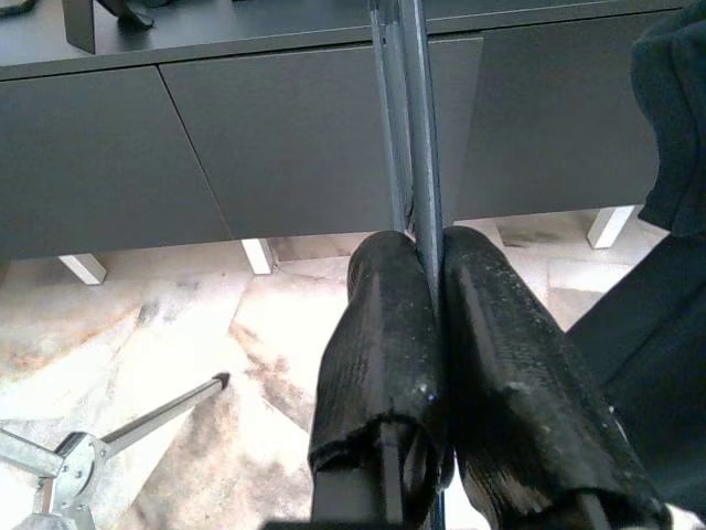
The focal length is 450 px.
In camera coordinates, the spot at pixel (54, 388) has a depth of 883 millimetres.
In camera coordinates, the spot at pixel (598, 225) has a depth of 925 millimetres.
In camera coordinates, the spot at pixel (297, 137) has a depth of 603 millimetres.
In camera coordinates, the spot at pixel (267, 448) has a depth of 779 millimetres.
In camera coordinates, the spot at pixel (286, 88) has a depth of 545 millimetres.
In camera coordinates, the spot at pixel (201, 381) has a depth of 866 millimetres.
